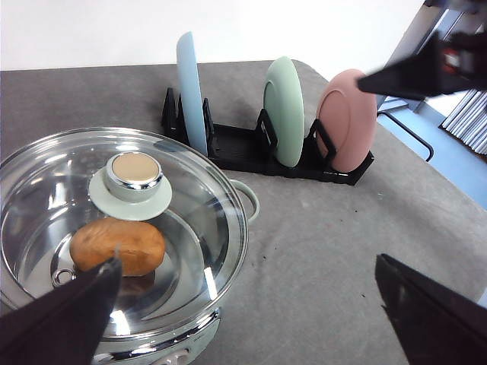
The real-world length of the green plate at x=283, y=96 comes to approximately 20 cm.
